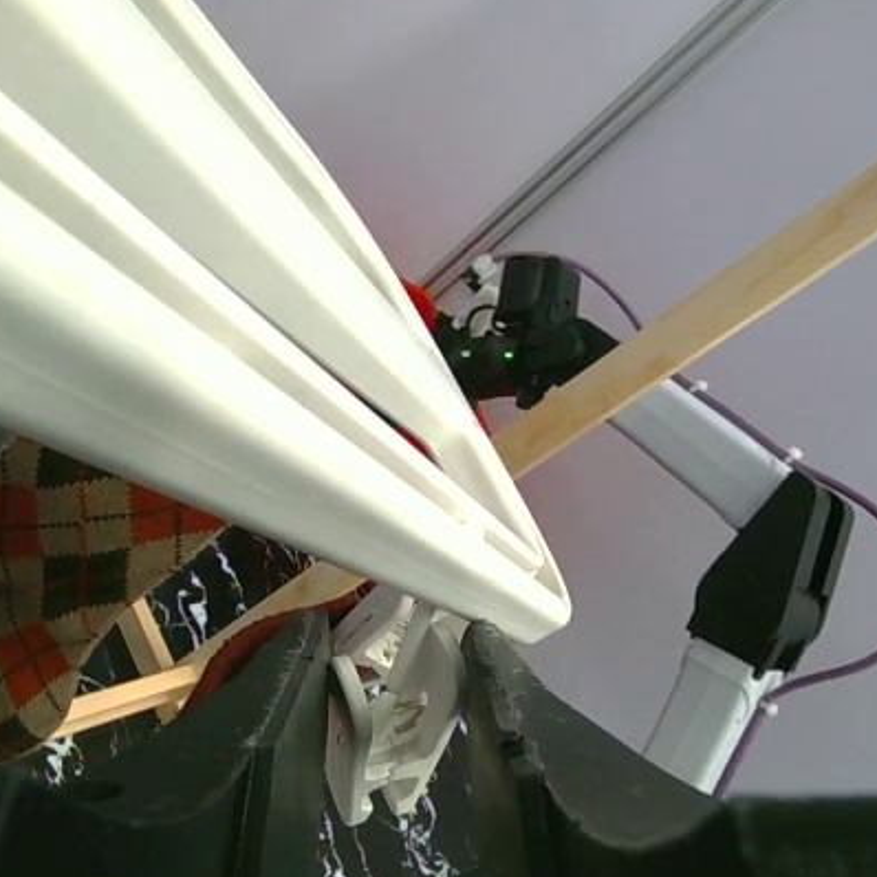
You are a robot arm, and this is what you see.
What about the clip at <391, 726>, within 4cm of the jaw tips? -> Yep.
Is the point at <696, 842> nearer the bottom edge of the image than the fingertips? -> Yep.
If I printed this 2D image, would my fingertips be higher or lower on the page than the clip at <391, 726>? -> Higher.
